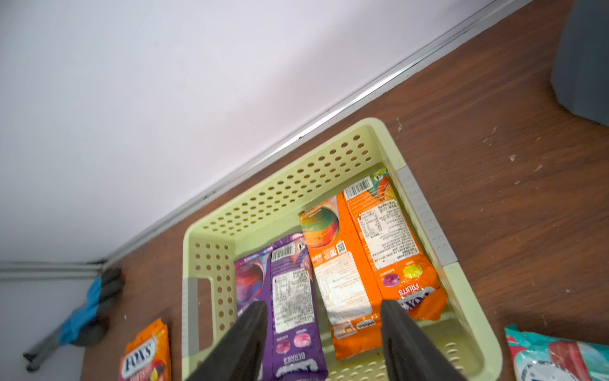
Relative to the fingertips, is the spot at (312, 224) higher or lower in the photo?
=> Higher
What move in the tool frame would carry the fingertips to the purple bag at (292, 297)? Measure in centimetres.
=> Left 2.3cm, down 13.1cm and forward 11.3cm
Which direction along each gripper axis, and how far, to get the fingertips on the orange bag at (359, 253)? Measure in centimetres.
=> Right 5.3cm, down 7.7cm and forward 12.4cm
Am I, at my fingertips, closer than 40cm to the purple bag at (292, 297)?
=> Yes
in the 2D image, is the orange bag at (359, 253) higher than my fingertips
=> Yes
